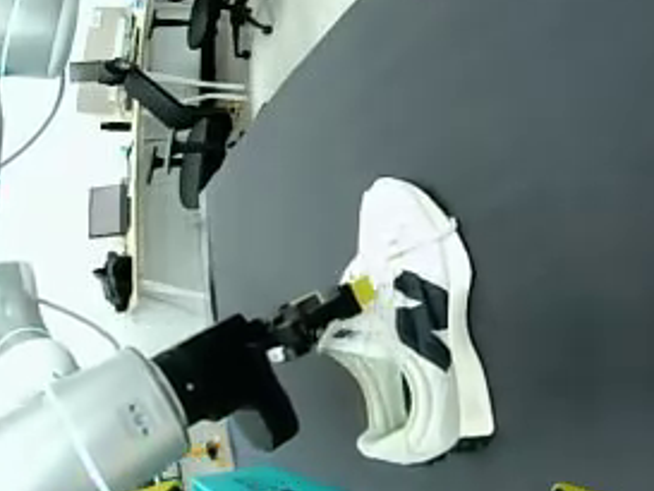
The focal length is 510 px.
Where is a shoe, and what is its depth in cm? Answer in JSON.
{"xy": [408, 350], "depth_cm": 44.1}
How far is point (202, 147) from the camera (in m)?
2.389
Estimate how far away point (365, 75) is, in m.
0.619
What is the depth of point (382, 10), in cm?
57.9
